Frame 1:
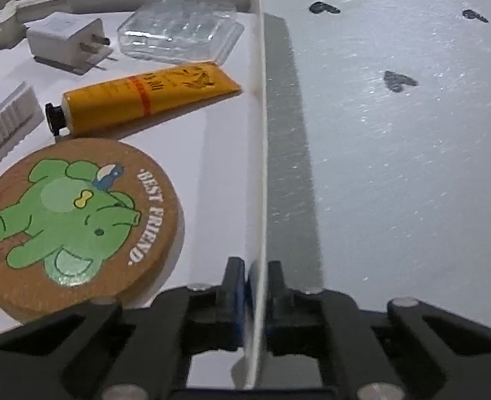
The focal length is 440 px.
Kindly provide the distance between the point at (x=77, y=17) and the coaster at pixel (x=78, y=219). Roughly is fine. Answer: roughly 17 cm
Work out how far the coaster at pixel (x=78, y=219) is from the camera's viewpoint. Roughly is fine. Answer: roughly 18 cm
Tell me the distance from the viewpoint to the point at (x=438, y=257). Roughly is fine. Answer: roughly 18 cm
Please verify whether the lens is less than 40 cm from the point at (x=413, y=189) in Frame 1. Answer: yes
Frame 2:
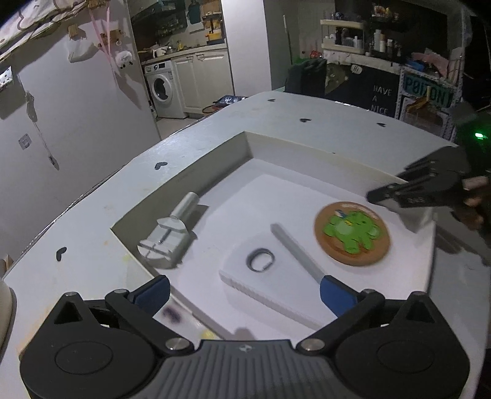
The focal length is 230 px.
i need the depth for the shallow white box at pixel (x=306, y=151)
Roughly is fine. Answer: roughly 33 cm
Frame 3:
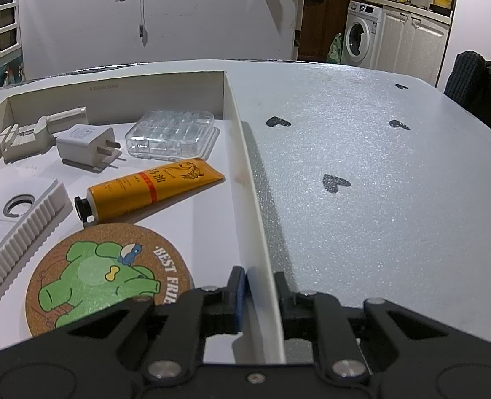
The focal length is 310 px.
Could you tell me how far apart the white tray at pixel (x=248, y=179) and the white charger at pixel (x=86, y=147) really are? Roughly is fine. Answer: roughly 16 cm
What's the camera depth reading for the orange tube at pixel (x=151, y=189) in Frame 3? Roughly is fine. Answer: roughly 21 cm
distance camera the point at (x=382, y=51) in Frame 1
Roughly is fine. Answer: roughly 30 cm
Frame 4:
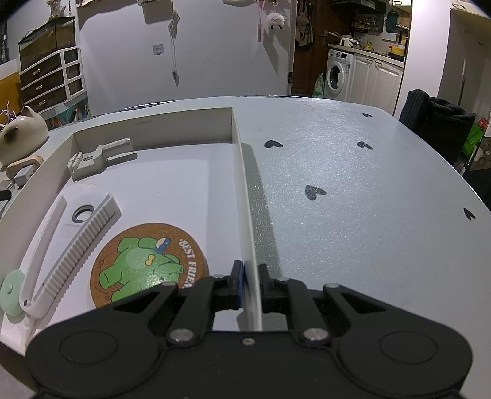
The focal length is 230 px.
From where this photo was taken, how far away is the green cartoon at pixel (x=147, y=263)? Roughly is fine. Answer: roughly 16 cm
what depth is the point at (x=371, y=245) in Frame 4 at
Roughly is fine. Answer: roughly 19 cm
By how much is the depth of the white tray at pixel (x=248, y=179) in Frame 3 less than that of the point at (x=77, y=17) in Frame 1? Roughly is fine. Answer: 11 cm
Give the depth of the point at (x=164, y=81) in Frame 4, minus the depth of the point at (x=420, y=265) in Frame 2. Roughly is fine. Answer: 80 cm
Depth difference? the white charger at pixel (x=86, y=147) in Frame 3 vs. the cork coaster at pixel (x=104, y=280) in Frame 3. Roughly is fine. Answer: roughly 8 cm
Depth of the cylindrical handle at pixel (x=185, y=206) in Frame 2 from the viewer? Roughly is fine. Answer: roughly 29 cm
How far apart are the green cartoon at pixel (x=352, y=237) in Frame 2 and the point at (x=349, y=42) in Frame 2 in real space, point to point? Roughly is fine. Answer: roughly 168 cm
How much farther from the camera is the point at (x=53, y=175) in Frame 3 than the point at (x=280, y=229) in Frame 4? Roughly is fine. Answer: 4 cm
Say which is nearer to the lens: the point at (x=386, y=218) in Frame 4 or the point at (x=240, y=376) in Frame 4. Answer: the point at (x=240, y=376) in Frame 4
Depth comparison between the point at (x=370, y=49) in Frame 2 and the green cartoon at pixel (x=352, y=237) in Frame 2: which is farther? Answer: the point at (x=370, y=49) in Frame 2
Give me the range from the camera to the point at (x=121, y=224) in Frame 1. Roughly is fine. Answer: roughly 18 cm
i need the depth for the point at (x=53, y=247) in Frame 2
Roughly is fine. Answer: roughly 30 cm
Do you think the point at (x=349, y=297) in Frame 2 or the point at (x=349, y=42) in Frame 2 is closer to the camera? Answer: the point at (x=349, y=297) in Frame 2
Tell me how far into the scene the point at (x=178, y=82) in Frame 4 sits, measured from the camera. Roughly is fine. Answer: roughly 101 cm
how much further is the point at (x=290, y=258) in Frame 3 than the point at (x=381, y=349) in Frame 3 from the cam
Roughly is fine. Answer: roughly 12 cm
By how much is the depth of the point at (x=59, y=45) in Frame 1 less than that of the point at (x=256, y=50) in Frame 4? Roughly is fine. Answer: 67 cm
